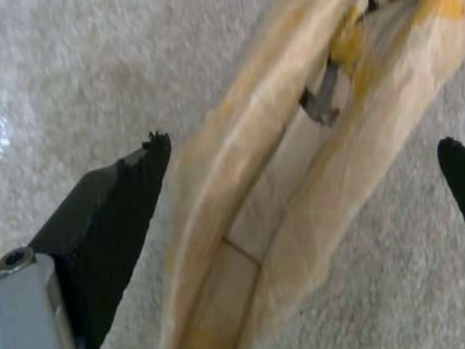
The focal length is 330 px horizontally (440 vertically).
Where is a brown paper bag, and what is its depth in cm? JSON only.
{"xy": [343, 53], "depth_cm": 14.1}
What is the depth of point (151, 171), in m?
0.11
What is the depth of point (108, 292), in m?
0.08
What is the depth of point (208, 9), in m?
0.16
